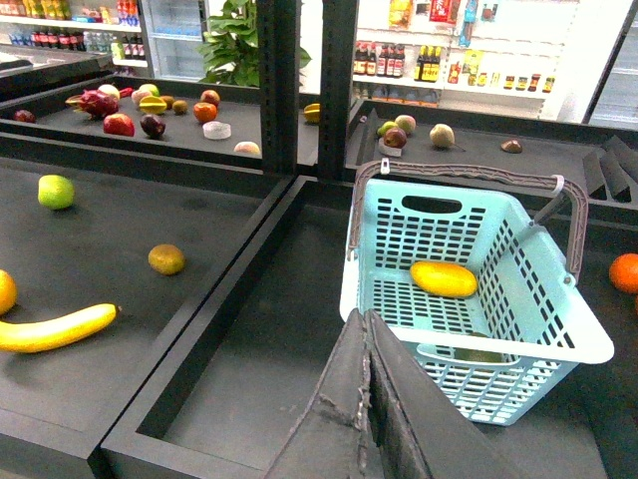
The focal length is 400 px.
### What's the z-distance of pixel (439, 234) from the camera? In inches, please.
29.7 in

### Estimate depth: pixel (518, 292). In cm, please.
59.9 cm

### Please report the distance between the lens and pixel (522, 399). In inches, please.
19.2 in

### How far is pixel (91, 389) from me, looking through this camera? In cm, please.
55.8 cm

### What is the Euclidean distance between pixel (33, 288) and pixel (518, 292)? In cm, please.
84.2 cm

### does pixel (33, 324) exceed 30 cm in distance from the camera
Yes

